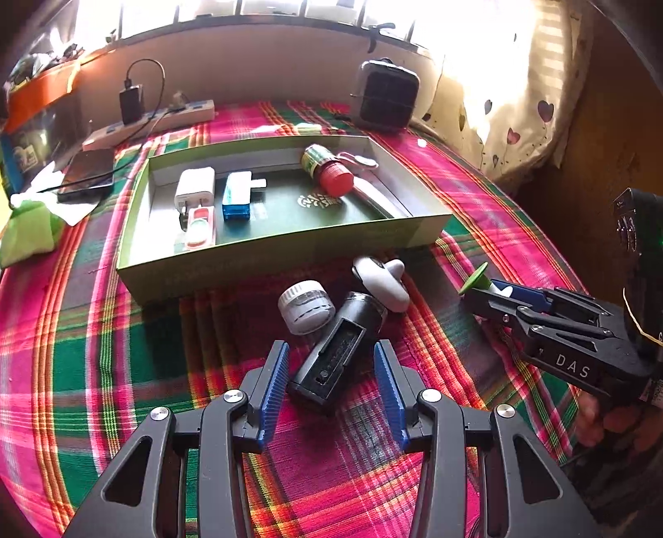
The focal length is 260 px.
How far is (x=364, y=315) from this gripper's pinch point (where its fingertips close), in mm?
25

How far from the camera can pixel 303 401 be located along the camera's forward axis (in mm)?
111

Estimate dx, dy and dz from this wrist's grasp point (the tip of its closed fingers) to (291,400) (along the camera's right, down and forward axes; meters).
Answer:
(-0.019, 0.025, -0.013)

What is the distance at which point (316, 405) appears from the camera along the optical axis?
10.7 cm

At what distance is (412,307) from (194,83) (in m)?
0.593

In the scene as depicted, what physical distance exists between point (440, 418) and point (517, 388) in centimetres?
13.4

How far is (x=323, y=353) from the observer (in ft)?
0.390

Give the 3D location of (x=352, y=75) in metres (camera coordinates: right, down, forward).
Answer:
(0.051, -0.492, 0.462)

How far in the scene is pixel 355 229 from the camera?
0.513ft

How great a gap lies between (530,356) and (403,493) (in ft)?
0.307

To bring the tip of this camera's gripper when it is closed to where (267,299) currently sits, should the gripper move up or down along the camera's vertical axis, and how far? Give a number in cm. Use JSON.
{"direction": "up", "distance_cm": 2.4}

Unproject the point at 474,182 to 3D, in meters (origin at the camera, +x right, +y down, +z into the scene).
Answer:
(0.238, -0.163, 0.351)

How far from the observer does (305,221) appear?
0.199 m

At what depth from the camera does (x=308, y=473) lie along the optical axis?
9.6cm

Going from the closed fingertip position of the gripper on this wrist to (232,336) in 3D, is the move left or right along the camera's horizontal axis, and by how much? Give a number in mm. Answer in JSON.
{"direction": "left", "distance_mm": 54}

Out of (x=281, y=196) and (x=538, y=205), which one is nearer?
(x=281, y=196)

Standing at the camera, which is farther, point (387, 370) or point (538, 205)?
point (538, 205)

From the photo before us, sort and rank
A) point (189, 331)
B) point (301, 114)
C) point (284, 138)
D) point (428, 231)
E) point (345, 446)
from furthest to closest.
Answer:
point (301, 114) > point (284, 138) > point (428, 231) > point (189, 331) > point (345, 446)

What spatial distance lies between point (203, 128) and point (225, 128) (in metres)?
0.036

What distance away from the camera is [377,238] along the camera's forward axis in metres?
0.174

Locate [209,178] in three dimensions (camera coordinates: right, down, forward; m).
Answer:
(-0.101, -0.086, 0.184)

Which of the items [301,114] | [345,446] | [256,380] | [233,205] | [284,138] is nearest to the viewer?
[256,380]

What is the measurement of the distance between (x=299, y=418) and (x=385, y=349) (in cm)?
5.5

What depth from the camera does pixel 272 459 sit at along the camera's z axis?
0.097 meters

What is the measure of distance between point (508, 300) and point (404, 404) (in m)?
0.113

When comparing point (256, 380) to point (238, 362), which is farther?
point (238, 362)

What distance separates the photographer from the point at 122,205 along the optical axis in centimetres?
17.9
